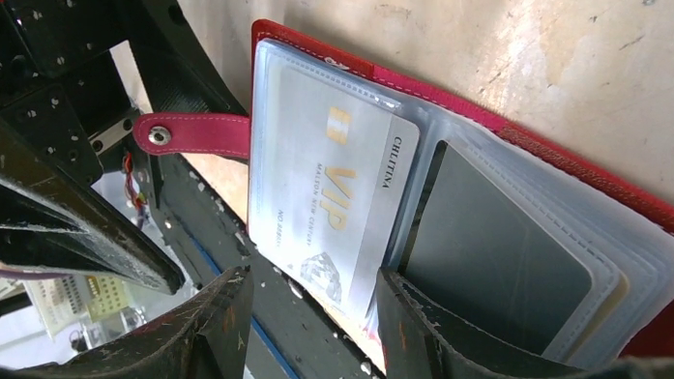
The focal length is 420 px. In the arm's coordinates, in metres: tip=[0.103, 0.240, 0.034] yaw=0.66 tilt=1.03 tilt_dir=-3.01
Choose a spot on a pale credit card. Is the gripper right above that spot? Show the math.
Pale credit card: pixel (333, 144)
Spot straight below the gripper: (339, 264)
Offset right in the picture ≈ -0.001 m
Offset up in the picture ≈ 0.045 m
Picture right, in the arm's axes = (cos(yaw), sin(yaw)) = (cos(0.66), sin(0.66)) = (0.790, 0.613)
Picture up, in the arm's axes = (-sin(yaw), cos(yaw)) = (-0.613, 0.790)
Move = offset right · picture right + offset up · picture up = -0.001 · (0.790, 0.613) + 0.045 · (-0.613, 0.790) = (-0.028, 0.035) m
Goal = tip + move = (0.103, 0.240) + (-0.028, 0.035) = (0.075, 0.275) m
Length of the move = √((-0.028)² + 0.035²) = 0.045 m
Lined up (within 0.02 m)? 0.045 ≥ 0.02, so no
